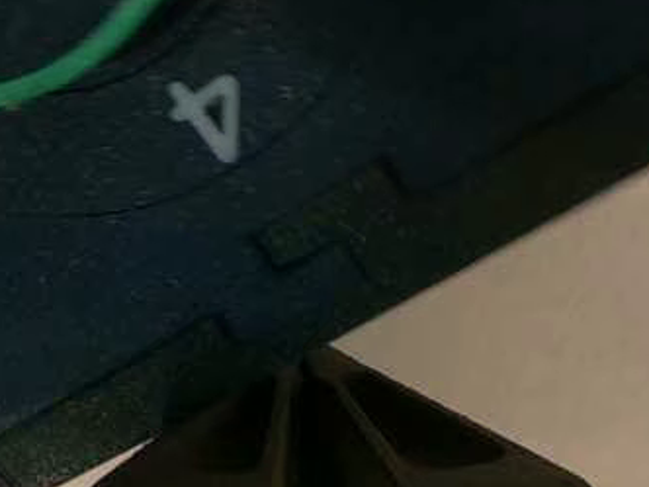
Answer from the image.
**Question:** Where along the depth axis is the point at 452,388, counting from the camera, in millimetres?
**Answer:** 197 millimetres.

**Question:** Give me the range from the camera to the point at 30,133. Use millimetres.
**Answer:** 82 millimetres.

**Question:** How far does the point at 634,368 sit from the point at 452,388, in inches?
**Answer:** 1.6 inches.

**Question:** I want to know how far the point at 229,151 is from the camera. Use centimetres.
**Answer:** 8.4 centimetres.

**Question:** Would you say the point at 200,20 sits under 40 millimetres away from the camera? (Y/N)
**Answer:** N.

